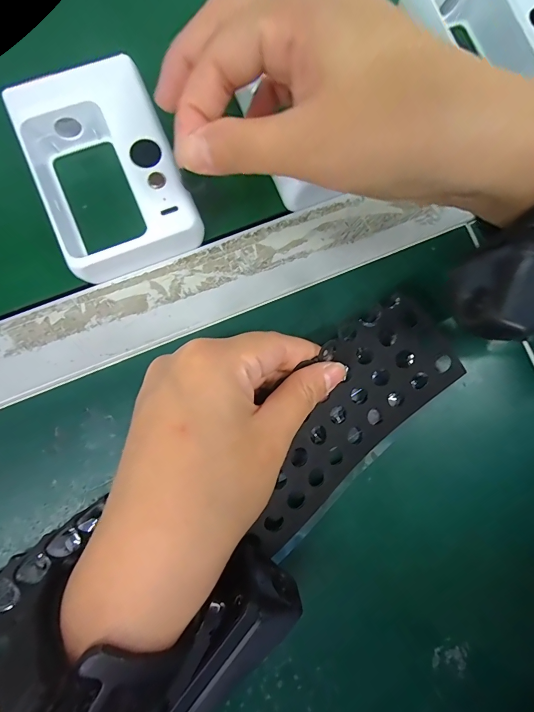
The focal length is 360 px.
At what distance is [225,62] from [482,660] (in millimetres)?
299

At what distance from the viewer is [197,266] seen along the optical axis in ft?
0.61

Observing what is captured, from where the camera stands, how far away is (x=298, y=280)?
18.9 cm

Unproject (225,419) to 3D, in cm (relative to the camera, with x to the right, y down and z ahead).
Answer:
(-1.4, 2.1, 11.5)

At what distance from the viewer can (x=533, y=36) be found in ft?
0.63

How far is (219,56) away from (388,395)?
0.505 ft

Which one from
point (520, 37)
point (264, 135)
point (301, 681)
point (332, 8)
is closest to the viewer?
point (332, 8)

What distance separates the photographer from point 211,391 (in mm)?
117

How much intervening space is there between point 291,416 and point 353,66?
116mm

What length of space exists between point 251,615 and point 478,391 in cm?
18.5

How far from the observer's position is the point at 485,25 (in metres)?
0.21

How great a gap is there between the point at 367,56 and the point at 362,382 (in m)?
0.12

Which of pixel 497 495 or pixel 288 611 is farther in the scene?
pixel 497 495

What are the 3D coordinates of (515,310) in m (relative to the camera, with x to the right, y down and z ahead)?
(0.087, -0.016, 0.124)

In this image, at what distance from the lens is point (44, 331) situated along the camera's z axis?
177 mm

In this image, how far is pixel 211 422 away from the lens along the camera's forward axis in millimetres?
113

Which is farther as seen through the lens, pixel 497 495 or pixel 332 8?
pixel 497 495

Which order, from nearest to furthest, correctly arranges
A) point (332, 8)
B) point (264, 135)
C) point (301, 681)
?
point (332, 8) < point (264, 135) < point (301, 681)

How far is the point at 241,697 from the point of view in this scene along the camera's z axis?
15.8 cm

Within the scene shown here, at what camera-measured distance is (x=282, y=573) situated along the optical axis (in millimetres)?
144

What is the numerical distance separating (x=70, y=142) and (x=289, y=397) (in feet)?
0.58

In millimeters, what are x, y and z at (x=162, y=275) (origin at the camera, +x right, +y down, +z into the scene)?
(-54, -41, 186)
